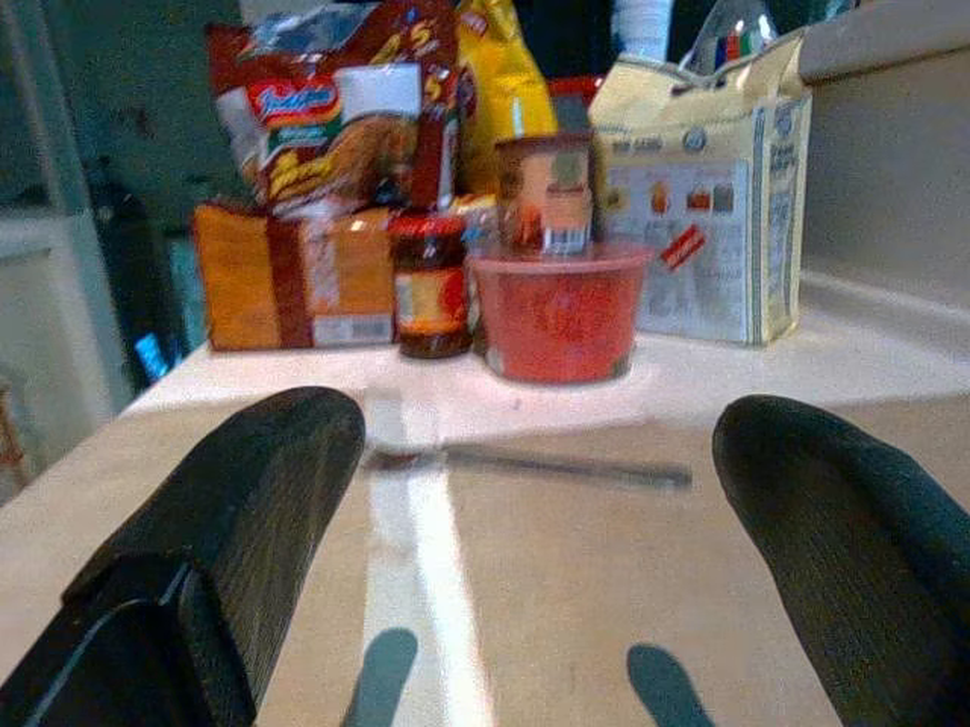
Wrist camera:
- check: width of the red plastic tub at (561,317) < 20 centimeters? Write 1 for yes and 0 for no.
- 1
- What is the depth value of the red lid at (409,226) (centimeters)?
- 44.3 centimeters
- What's the length of the vector from the red lid at (409,226) to the yellow bag at (503,94) (centimeters)?
- 13.5 centimeters
- Between the red plastic tub at (561,317) and the yellow bag, which is at greater depth?
- the yellow bag
